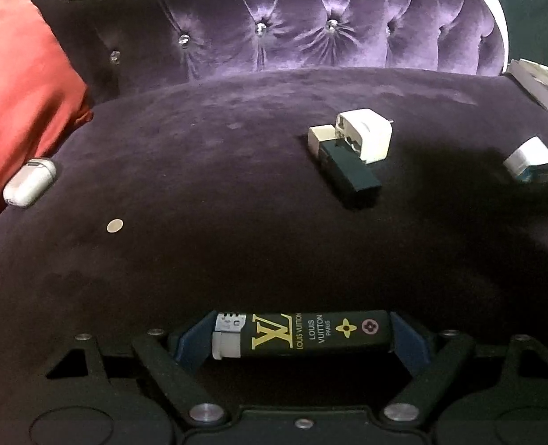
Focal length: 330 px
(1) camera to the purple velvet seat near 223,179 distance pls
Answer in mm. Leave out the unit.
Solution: 230
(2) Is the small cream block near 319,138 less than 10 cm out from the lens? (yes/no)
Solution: no
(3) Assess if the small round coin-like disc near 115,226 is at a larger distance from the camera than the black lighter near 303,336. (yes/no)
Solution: yes
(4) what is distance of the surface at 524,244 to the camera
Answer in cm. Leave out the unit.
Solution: 18.2
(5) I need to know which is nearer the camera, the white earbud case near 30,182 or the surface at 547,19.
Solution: white earbud case near 30,182
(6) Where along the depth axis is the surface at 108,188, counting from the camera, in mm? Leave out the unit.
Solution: 230
